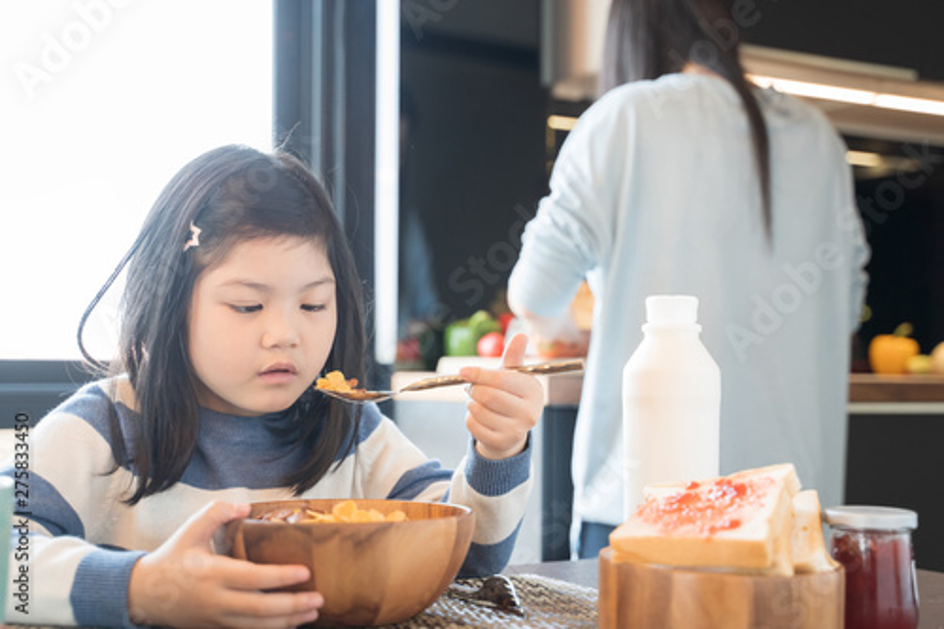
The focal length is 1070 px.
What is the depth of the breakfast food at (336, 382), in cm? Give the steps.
Opposite edges: (316, 380), (358, 384)
Real size ≈ 4.3 cm
Size in pixels = √((358 - 316)² + (384 - 380)²) = 42 px
Depth = focal length · real size / size in pixels = 1070 · 4.3 / 42 = 109.5 cm
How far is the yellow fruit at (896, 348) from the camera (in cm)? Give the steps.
Opposite edges: (903, 322), (903, 374)
Real size ≈ 15.1 cm
Size in pixels = 374 - 322 = 52 px
Depth = focal length · real size / size in pixels = 1070 · 15.1 / 52 = 310.7 cm
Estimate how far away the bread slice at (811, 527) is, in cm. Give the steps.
Opposite edges: (798, 492), (821, 572)
Real size ≈ 5.1 cm
Size in pixels = √((821 - 798)² + (572 - 492)²) = 83 px
Depth = focal length · real size / size in pixels = 1070 · 5.1 / 83 = 65.7 cm
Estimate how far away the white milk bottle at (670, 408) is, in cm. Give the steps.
Opposite edges: (691, 296), (624, 519)
Real size ≈ 19.5 cm
Size in pixels = √((691 - 624)² + (519 - 296)²) = 233 px
Depth = focal length · real size / size in pixels = 1070 · 19.5 / 233 = 89.5 cm
